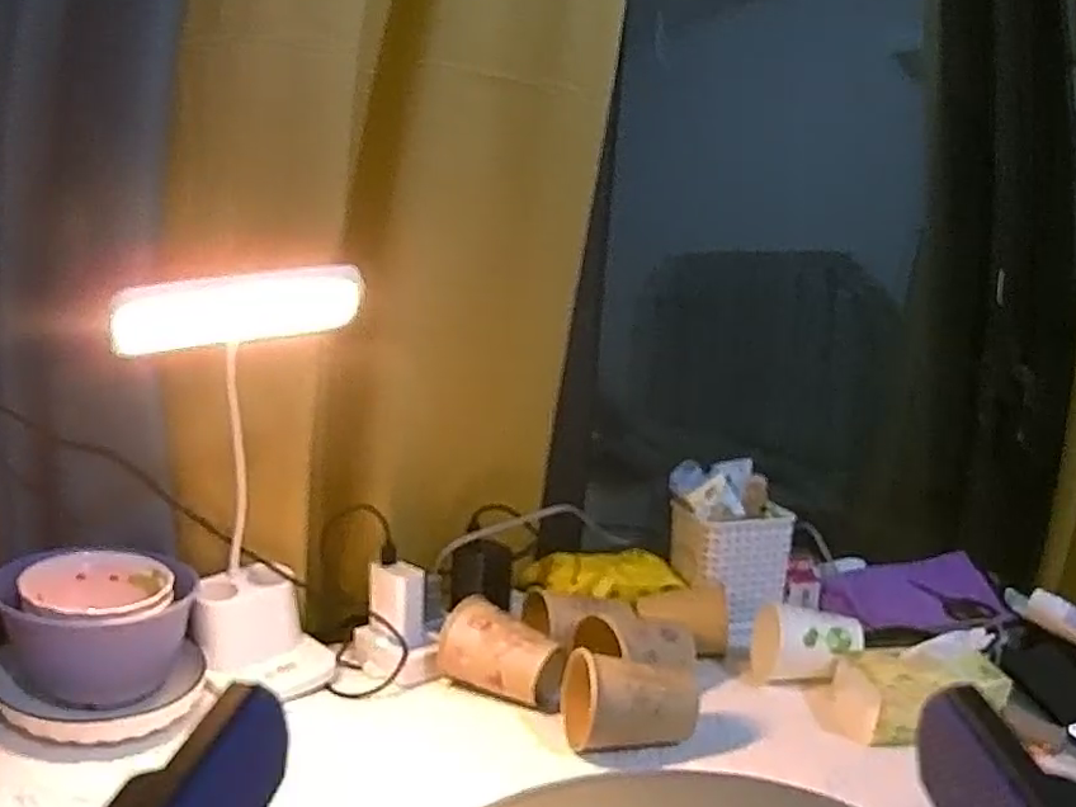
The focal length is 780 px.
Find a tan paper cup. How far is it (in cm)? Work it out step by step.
Position in the image: (618, 701)
Edge pixels: (562, 700), (698, 700)
Apparent size = 698 - 562 = 136 px
True size ~ 9.5 cm
Distance = focal length * true size / apparent size = 780 * 9.5 / 136 = 54.5 cm
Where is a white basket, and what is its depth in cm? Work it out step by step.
Position in the image: (745, 557)
Edge pixels: (680, 574), (785, 578)
Apparent size = sqrt((785 - 680)**2 + (578 - 574)**2) = 105 px
True size ~ 10.5 cm
Distance = focal length * true size / apparent size = 780 * 10.5 / 105 = 78.0 cm
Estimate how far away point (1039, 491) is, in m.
1.152
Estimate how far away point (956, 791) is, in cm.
9.6
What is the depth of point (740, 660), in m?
0.689
